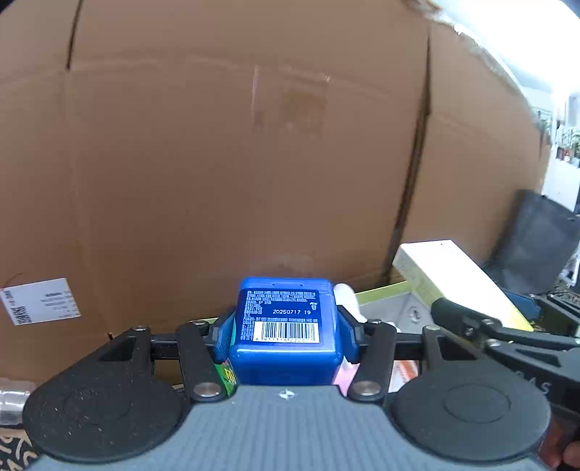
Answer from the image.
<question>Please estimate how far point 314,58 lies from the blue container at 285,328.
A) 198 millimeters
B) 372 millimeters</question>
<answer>A</answer>
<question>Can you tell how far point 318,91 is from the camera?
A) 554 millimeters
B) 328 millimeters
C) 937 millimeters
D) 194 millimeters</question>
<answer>D</answer>
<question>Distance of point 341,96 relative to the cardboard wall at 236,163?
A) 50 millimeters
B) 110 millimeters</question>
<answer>B</answer>
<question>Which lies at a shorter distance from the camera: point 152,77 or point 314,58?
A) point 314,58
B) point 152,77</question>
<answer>B</answer>
